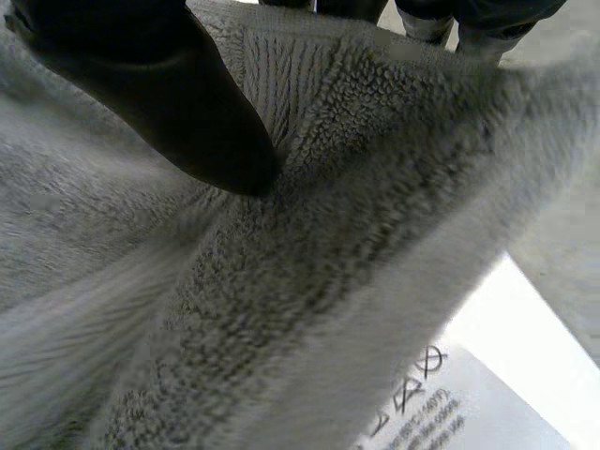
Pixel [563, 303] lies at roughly 499 millimeters from the camera.
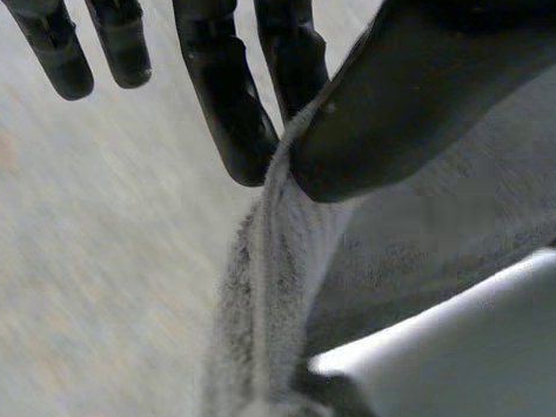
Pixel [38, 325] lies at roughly 524 millimeters from the camera.
